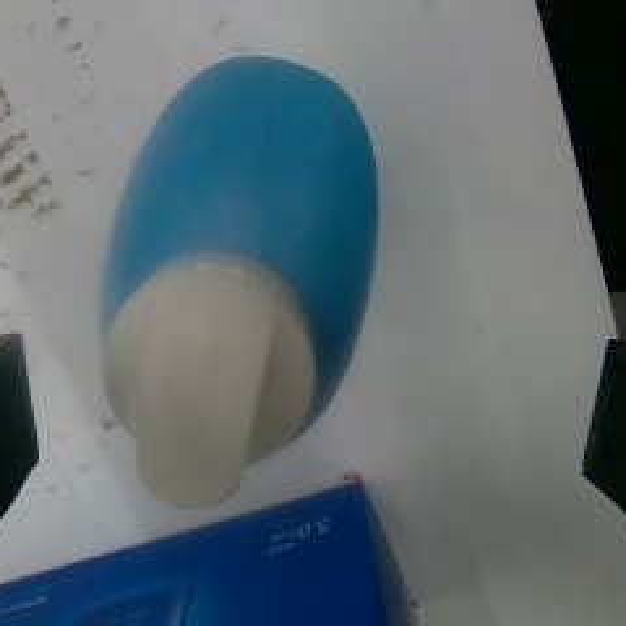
From the middle of the image, which direction, left or right, should a sideways sweep go so that it reaches the border having never met the white cap seen at 209,358?
Right

Is the strip of image to the left of the white cap seen at 209,358 narrower than the strip to its right?
Yes

